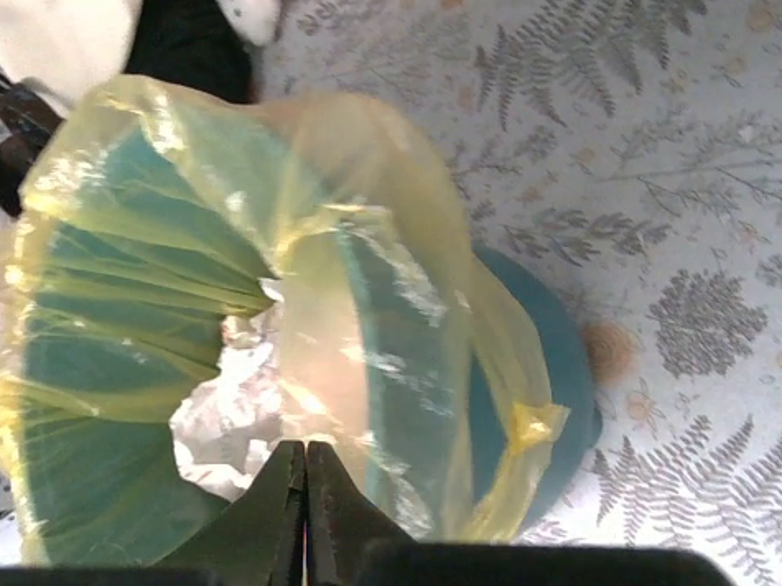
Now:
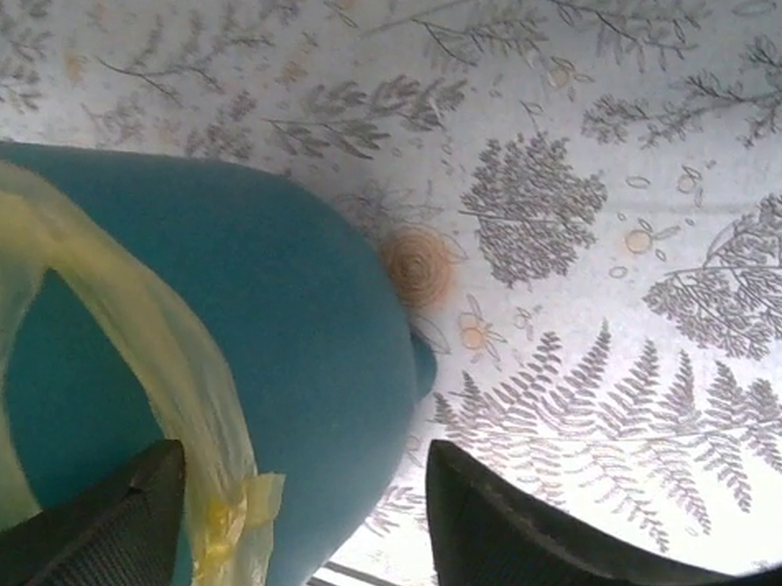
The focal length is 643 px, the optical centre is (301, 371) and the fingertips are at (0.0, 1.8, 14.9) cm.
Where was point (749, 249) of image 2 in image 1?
out of view
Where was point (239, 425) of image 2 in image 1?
[542, 372]
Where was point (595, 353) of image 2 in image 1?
[738, 437]
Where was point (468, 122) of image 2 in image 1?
[666, 254]
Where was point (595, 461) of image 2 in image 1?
[723, 522]
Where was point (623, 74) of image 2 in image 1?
out of view
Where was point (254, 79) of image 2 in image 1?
[498, 195]
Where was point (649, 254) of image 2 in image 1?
out of view
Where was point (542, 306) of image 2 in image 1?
[700, 395]
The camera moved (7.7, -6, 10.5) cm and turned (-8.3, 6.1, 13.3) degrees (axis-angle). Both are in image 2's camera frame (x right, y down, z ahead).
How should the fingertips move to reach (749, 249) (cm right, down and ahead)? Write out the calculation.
In image 1: out of view, so can't triangulate
Depth ~ 22.8 cm
Right of the camera ~ 16.2 cm
Down from the camera ~ -4.4 cm
Offset = (right, down, depth) - fingertips = (16.2, -4.4, 22.8) - (0.0, 1.8, 14.9) = (16.2, -6.2, 7.9) cm
Between the fingers? no
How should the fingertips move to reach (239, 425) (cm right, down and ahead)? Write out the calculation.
In image 1: (542, 372)
Lens distortion: small
Corrected for the turn = (542, 372) rotated by (8.3, -6.1, -13.3) degrees = (454, 233)
Disparity in x = 454 - 239 = 215 px
Pixels from centre = 454 - 301 = 153 px
Depth = (focal length * move right - pixels from centre * move ahead) / disparity = (643 * 7.7 - 153 * 10.5) / 215 = (4951.1 - 1606.5) / 215 = 3344.6 / 215 = 15.6 cm
Right of the camera = (x - centre x) * depth / focal length = (239 - 301) * 15.6 / 643 = -1.5 cm
Down from the camera = (y - centre y) * depth / focal length = (425 - 371) * 15.6 / 643 = 1.3 cm
Offset = (right, down, depth) - fingertips = (-1.5, 1.3, 15.6) - (0.0, 1.8, 14.9) = (-1.5, -0.5, 0.7) cm
Between the fingers? maybe
